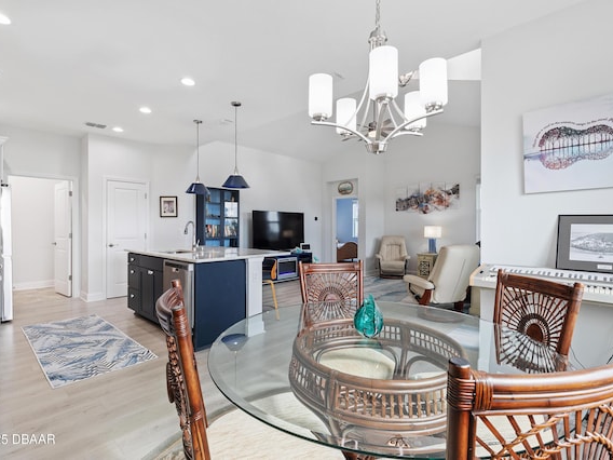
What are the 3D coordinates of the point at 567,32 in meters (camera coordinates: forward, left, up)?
(2.13, -1.74, 1.31)

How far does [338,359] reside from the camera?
4.65 ft

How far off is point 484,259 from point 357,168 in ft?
18.9

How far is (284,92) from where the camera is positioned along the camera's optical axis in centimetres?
365

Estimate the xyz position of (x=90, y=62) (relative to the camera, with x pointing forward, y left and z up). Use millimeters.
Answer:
(2981, 1946, 1511)

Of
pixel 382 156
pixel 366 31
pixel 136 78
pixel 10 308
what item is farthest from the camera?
pixel 382 156

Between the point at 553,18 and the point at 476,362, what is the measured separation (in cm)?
236

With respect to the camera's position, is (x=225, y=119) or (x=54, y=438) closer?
(x=54, y=438)

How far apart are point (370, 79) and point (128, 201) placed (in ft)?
16.9

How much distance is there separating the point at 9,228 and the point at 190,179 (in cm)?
267

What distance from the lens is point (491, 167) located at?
247 cm

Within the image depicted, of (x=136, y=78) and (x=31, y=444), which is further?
(x=136, y=78)

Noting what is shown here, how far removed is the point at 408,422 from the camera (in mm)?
926

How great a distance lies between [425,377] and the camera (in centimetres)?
125

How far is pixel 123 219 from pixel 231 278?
320cm

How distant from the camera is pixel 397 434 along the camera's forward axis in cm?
91

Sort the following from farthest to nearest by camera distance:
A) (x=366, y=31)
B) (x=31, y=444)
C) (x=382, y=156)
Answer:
(x=382, y=156)
(x=366, y=31)
(x=31, y=444)

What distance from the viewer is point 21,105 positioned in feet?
13.3

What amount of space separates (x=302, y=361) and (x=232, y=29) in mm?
2421

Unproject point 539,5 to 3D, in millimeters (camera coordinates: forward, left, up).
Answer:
(2122, -1542, 1483)

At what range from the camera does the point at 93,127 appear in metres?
4.93

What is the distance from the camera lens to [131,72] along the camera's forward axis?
10.4ft
